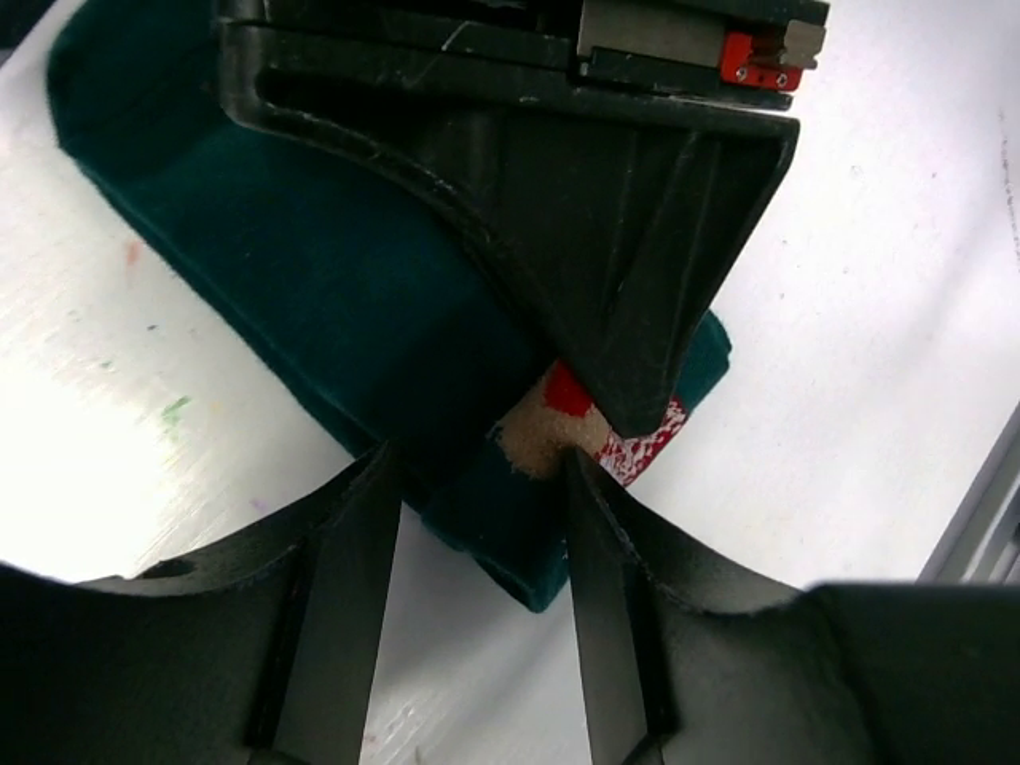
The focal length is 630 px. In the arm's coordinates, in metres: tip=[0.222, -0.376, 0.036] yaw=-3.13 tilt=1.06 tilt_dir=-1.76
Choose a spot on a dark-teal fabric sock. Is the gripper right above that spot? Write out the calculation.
Dark-teal fabric sock: pixel (356, 295)
Where the gripper would land: (477, 461)
Error right in the picture ≈ -0.030 m
Error up in the picture ≈ 0.041 m
Picture right, in the arm's axes = (cos(yaw), sin(yaw)) = (cos(-3.13), sin(-3.13)) = (-1.000, -0.012)
Picture up, in the arm's axes = (-sin(yaw), cos(yaw)) = (0.012, -1.000)
Move = error right * picture right + error up * picture up = -0.030 * (-1.000, -0.012) + 0.041 * (0.012, -1.000) = (0.030, -0.041) m
Goal = tip + move = (0.222, -0.376) + (0.030, -0.041) = (0.252, -0.417) m
Distance to move = sqrt(0.030^2 + (-0.041)^2) = 0.051 m
Lined up (within 0.02 m)? 0.051 >= 0.02, so no
